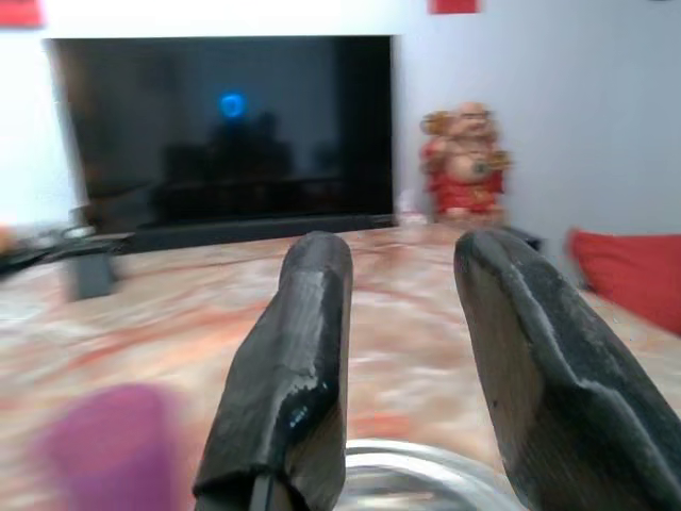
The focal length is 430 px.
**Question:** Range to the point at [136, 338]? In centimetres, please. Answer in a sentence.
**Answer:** From the viewpoint of this photo, the point at [136, 338] is 48.8 centimetres away.

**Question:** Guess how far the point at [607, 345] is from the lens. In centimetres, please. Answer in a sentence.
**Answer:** The point at [607, 345] lies at roughly 6.2 centimetres from the camera.

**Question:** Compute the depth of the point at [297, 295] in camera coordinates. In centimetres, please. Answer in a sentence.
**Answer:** The z-distance from the camera to the point at [297, 295] is 7.0 centimetres.

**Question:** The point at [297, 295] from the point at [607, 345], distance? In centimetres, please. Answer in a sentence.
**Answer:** As the crow flies, the point at [297, 295] to the point at [607, 345] is 4.7 centimetres.

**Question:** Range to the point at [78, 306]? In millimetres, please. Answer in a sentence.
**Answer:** Looking through the camera, the point at [78, 306] is about 603 millimetres away.

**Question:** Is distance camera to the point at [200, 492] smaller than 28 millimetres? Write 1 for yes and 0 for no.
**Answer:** 0

